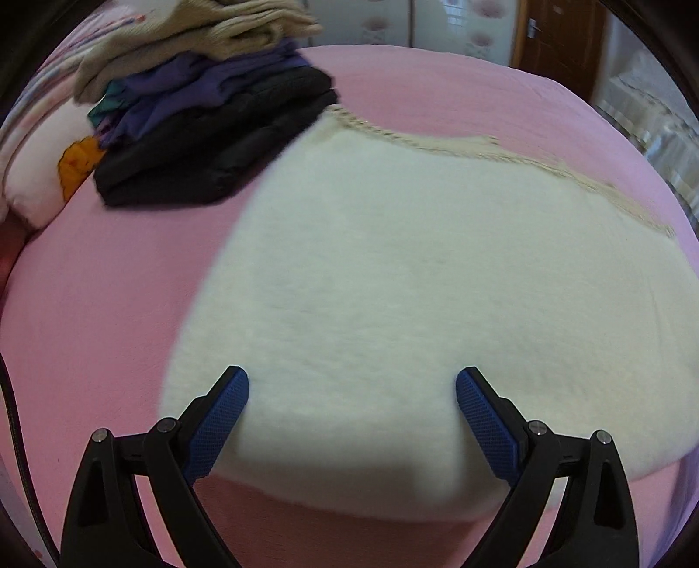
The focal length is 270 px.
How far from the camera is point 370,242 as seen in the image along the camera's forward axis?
0.492ft

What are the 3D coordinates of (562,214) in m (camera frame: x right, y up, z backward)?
(0.175, 0.067, -0.161)

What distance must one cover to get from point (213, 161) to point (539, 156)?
34.2 cm

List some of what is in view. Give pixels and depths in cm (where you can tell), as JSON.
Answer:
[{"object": "white fuzzy garment", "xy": [393, 284], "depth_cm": 13.7}, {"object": "pink bed", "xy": [88, 306]}, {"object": "brown wooden door", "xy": [555, 39]}]

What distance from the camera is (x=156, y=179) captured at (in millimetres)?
203

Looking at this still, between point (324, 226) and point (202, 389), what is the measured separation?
0.370 feet

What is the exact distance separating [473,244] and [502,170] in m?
0.10

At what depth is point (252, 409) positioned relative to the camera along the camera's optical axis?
0.11m

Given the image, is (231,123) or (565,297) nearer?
(565,297)

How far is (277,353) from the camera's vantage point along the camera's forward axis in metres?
0.12

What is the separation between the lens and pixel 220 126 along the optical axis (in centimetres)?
19.1

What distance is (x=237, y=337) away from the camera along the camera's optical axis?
12.6cm

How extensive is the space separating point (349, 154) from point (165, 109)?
7.28 inches

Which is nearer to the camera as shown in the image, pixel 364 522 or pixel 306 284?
pixel 364 522

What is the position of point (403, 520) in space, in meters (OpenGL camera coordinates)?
(0.023, -0.095, -0.084)

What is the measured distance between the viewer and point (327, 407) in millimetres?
108

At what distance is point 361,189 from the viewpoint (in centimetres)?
16.9

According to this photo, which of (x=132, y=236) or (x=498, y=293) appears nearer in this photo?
(x=498, y=293)
